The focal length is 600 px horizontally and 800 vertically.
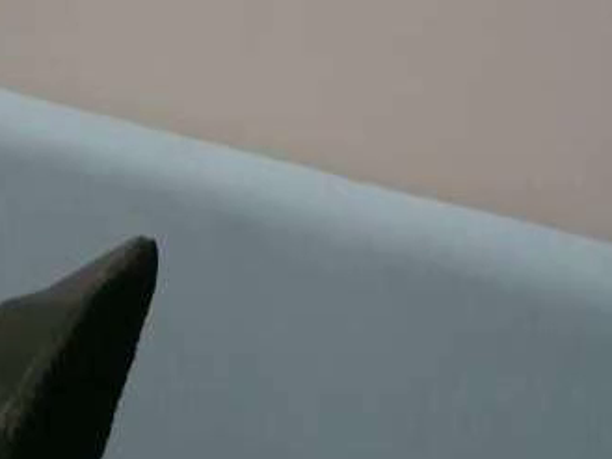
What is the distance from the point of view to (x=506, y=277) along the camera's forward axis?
622 millimetres

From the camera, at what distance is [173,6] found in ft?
2.819

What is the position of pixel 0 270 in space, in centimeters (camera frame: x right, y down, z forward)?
(-43.9, 4.5, 89.5)

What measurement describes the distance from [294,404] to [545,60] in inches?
16.74

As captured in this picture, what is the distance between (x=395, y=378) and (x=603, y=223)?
28.5 centimetres

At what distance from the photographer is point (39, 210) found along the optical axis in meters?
0.845

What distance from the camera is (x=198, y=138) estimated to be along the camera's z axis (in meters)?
0.877

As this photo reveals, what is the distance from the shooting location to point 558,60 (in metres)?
0.685

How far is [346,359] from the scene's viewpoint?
27.34 inches

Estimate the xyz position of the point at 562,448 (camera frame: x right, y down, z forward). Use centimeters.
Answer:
(27.0, 17.3, 60.9)

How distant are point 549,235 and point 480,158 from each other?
134 millimetres

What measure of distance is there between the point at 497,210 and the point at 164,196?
1.357ft

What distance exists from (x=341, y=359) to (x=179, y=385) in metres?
0.229

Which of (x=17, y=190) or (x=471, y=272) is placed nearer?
(x=471, y=272)

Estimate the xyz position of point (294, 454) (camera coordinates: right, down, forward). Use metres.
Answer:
(-0.013, 0.208, 0.735)

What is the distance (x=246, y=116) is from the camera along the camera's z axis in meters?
0.844

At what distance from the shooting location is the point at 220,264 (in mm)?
743

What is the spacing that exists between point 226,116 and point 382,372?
1.174 ft

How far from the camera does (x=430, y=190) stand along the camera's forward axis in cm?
76.5
